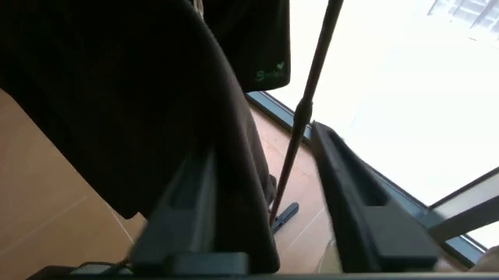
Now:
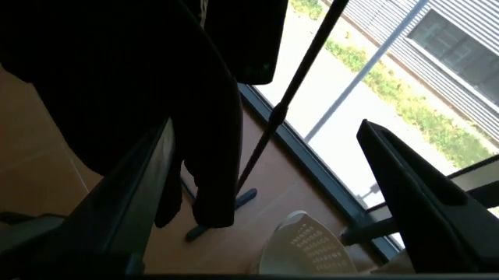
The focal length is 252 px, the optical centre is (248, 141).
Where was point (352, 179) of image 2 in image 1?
[402, 175]
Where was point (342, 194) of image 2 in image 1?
[395, 194]
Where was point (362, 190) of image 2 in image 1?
[418, 186]
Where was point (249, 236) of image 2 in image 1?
[298, 256]
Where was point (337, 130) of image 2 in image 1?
[374, 124]
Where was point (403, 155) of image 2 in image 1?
on the gripper
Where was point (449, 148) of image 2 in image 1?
out of view
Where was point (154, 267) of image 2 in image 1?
out of view
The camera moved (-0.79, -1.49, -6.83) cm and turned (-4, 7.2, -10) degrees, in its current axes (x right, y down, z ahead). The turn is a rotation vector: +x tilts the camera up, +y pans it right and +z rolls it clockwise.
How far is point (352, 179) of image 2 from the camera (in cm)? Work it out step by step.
Same point in image 1: (402, 175)
Lens distortion: small
With the camera's turn undone = (402, 175) rotated by (4, -7.2, 10) degrees = (354, 177)
Shift in x = 354 - 352 = 2 px, too small to triangulate
Depth ≈ 145.9 cm
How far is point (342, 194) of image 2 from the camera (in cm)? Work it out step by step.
Same point in image 1: (395, 194)
Lens distortion: small
With the camera's turn undone = (395, 194) rotated by (4, -7.2, 10) degrees = (345, 194)
Shift in x = 345 - 342 = 3 px, too small to triangulate
Depth ≈ 142.5 cm
